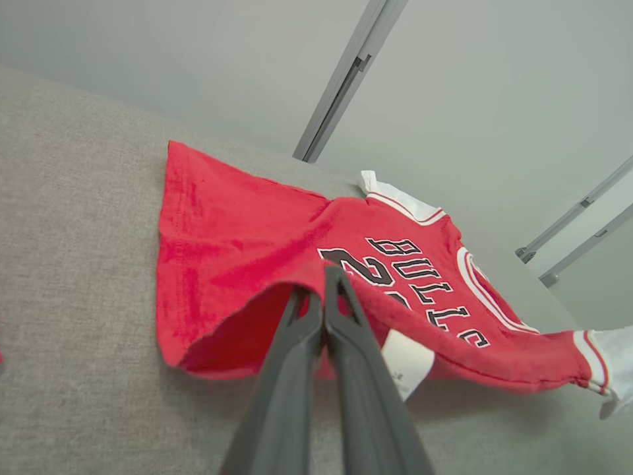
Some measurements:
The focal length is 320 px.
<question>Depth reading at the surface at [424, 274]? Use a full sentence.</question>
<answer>The surface at [424, 274] has a depth from the camera of 366 mm.</answer>
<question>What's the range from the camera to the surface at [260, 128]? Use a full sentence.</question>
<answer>The surface at [260, 128] has a depth from the camera of 734 mm.</answer>
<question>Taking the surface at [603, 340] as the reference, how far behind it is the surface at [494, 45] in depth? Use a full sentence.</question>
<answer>Along the optical axis, the surface at [494, 45] is offset behind the surface at [603, 340] by 434 mm.</answer>
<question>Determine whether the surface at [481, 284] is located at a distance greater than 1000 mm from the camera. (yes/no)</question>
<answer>no</answer>
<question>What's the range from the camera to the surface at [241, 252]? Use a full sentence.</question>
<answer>The distance from the camera to the surface at [241, 252] comes out to 255 mm.</answer>
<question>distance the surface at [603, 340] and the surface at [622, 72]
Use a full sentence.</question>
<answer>As the crow flies, the surface at [603, 340] to the surface at [622, 72] is 921 mm.</answer>
